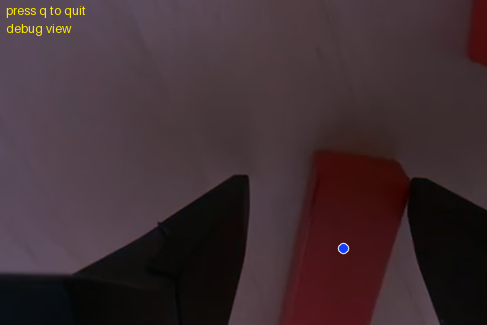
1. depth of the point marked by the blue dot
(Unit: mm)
113 millimeters
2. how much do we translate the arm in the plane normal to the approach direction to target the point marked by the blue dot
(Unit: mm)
4 millimeters right, then 15 millimeters down
